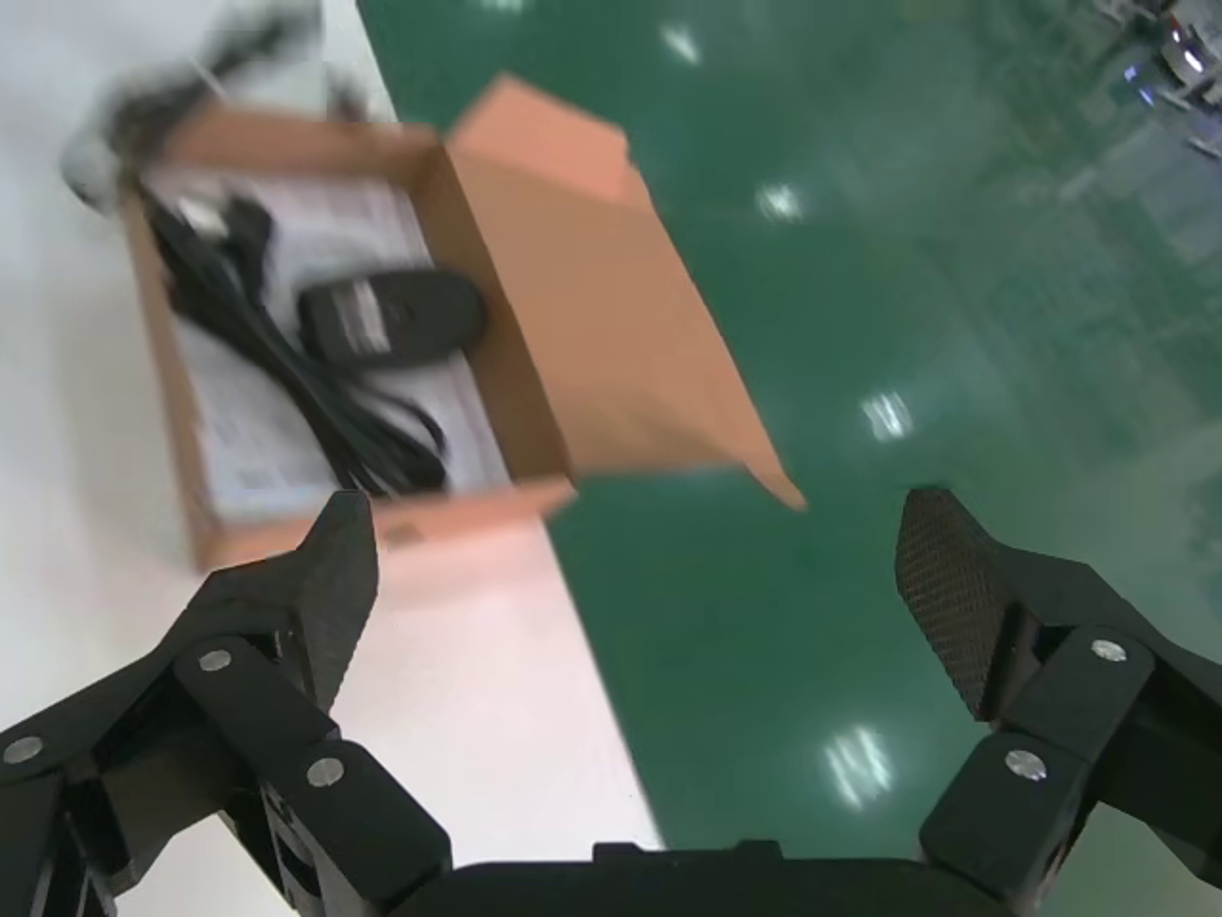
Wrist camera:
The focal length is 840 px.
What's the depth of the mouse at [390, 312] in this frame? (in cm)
42.1 centimetres
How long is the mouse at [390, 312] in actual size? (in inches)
3.8 inches
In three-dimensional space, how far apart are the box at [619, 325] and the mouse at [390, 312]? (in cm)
14.4 centimetres
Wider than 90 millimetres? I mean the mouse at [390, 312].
no
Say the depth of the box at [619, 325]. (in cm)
50.2 centimetres
